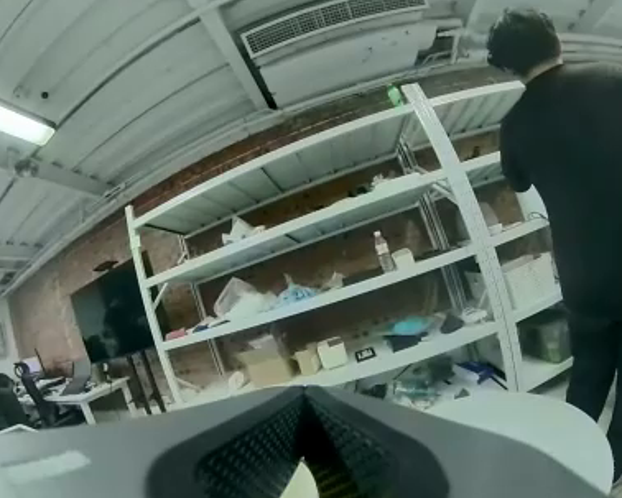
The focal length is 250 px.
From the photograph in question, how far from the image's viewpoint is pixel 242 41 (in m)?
1.370

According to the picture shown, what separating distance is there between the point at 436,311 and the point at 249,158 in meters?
1.880

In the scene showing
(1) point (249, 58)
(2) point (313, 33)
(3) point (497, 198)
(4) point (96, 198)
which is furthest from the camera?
(4) point (96, 198)

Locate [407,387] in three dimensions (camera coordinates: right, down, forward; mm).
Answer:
(590, 833, 1328)

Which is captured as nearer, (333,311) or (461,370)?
(461,370)

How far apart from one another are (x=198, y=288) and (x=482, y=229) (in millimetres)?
2015

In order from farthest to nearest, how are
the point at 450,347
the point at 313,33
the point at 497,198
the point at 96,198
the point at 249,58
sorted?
the point at 96,198, the point at 497,198, the point at 249,58, the point at 313,33, the point at 450,347

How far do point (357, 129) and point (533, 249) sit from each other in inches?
62.97

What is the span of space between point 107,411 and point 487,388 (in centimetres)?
347.3

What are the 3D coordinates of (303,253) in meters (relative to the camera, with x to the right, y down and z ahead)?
(-0.055, 0.037, 1.867)

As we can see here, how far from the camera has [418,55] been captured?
1.681 m

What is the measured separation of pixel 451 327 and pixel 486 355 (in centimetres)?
58.4

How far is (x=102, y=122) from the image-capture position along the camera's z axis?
5.058ft

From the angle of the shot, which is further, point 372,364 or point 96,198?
point 96,198

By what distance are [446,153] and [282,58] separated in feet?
3.886

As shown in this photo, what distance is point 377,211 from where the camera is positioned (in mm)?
1557

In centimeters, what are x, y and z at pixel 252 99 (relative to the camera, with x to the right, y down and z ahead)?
(-45.6, -119.5, 179.9)

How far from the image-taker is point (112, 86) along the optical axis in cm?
130.0

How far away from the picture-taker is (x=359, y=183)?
1.798m

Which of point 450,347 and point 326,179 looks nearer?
point 450,347

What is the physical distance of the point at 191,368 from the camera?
193.9 cm

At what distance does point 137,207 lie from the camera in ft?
7.014

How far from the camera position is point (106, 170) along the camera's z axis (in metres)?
2.083
